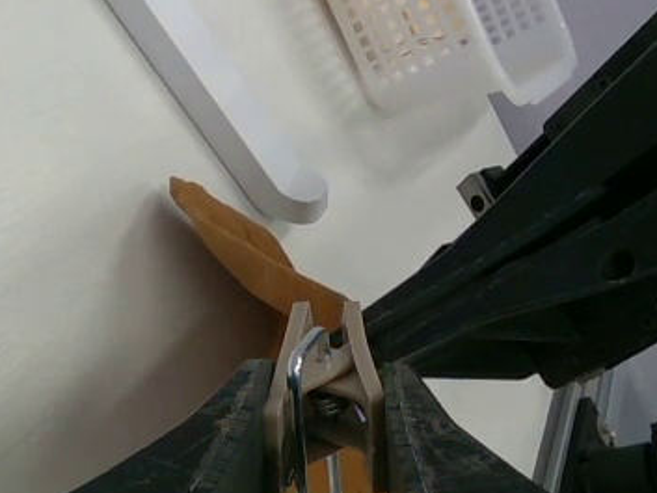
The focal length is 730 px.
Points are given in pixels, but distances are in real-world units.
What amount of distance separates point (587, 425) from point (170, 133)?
19.01 inches

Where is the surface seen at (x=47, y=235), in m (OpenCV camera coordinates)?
(-0.105, -0.004, 0.276)

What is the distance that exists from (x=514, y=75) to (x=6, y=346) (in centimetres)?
51.3

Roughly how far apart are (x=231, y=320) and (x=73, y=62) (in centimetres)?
13.1

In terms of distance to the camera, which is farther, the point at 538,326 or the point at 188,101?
the point at 188,101

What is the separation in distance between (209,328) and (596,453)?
414 millimetres

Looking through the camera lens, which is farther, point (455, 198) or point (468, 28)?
point (455, 198)

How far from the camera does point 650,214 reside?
17.7 cm

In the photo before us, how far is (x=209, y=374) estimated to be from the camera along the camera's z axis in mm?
317

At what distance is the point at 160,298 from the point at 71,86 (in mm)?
96

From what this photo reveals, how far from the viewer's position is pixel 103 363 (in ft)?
0.906

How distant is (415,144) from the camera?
22.68 inches

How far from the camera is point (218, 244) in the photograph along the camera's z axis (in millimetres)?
314

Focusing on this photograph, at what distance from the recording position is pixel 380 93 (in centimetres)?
52.0

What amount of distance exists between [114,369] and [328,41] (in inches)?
12.21

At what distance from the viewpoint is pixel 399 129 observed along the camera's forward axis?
1.835 feet

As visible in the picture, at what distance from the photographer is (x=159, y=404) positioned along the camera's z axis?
11.42 inches

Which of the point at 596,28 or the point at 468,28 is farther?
the point at 596,28

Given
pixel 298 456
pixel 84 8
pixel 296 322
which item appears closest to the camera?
pixel 298 456

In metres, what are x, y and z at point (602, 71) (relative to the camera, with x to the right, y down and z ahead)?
(0.073, -0.046, 0.193)

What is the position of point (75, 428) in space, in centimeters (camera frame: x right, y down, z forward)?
(-9.0, 6.5, 25.7)

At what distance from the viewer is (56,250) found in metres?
0.277

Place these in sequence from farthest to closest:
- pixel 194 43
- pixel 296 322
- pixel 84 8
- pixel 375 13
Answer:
pixel 375 13
pixel 194 43
pixel 84 8
pixel 296 322
